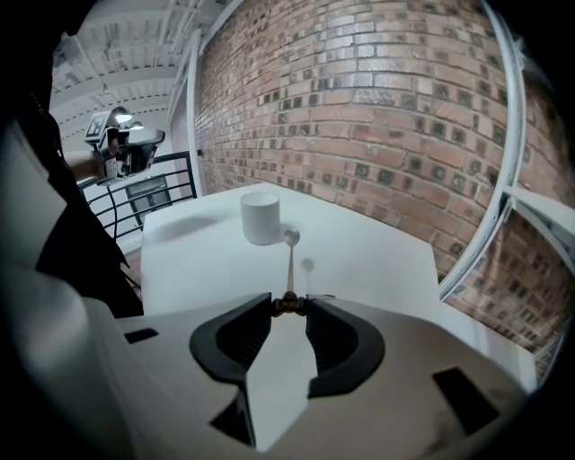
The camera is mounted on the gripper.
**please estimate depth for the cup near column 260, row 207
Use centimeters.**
24.5cm.

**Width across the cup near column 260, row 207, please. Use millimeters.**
77mm.

